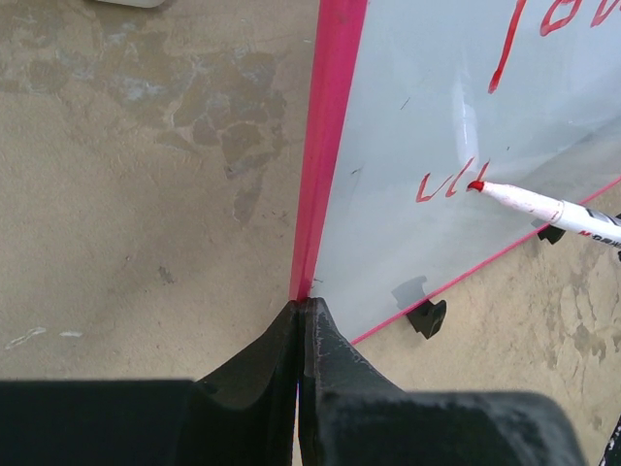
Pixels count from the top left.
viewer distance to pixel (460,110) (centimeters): 10.7
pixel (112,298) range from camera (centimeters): 22.5
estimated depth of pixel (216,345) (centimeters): 24.2
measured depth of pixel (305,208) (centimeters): 10.6
